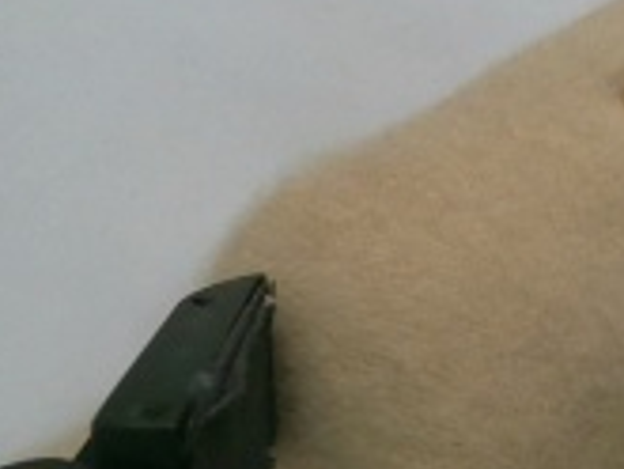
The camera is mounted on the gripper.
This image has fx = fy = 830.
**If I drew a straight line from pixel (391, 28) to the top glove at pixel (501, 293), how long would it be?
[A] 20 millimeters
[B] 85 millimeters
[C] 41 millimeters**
B

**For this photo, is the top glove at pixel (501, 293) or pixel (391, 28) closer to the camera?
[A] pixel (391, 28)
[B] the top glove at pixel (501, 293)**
B

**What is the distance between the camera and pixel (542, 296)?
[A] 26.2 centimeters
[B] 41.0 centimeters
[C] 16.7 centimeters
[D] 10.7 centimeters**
D

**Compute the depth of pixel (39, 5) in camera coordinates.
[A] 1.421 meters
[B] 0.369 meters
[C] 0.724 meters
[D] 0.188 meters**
D

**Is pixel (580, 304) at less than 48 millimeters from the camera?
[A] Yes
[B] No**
B

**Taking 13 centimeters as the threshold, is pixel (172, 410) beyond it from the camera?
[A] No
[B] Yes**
A

